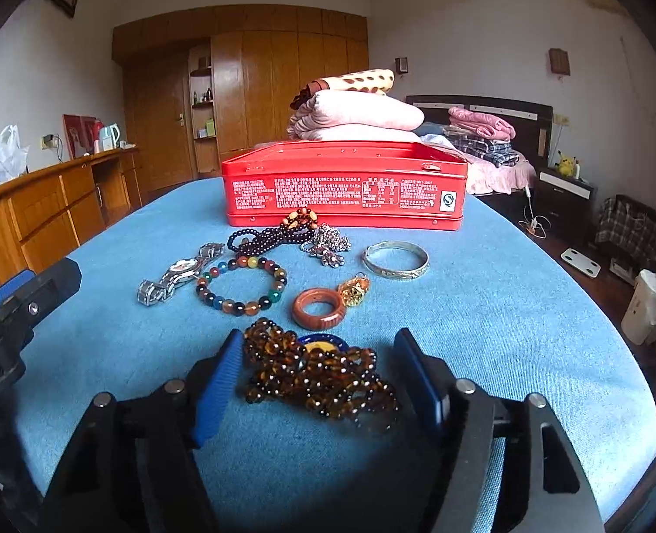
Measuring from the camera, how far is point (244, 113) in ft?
9.504

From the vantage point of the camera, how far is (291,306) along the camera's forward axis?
0.152 meters

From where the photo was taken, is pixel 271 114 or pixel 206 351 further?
pixel 271 114

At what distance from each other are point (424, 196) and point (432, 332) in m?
0.147

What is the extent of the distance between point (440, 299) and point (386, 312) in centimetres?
3.6

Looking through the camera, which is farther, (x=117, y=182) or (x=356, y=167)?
(x=117, y=182)

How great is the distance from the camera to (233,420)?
88 mm

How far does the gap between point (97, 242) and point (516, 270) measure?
47.9cm

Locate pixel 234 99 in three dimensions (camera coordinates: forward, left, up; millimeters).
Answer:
(2742, 1165, 2108)

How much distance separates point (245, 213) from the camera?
0.259 m

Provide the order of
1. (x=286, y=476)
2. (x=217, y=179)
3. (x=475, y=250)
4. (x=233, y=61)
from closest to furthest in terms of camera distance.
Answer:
(x=286, y=476) < (x=475, y=250) < (x=217, y=179) < (x=233, y=61)

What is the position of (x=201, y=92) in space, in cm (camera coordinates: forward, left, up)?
(268.2, 164.5, 229.9)

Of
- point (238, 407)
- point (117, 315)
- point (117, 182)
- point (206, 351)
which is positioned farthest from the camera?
point (117, 182)

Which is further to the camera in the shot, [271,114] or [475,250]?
[271,114]

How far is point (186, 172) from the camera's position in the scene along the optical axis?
130.40 inches

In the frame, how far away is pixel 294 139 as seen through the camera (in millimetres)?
1414

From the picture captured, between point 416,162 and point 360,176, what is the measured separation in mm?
54

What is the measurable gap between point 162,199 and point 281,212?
32.5 centimetres

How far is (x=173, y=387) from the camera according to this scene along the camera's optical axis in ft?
0.217

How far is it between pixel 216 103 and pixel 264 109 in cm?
63.8

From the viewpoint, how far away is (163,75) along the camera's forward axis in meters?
2.481

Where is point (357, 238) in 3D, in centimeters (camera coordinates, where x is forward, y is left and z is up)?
(23.1, -2.6, 2.4)

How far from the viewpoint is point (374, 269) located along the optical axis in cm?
17.8
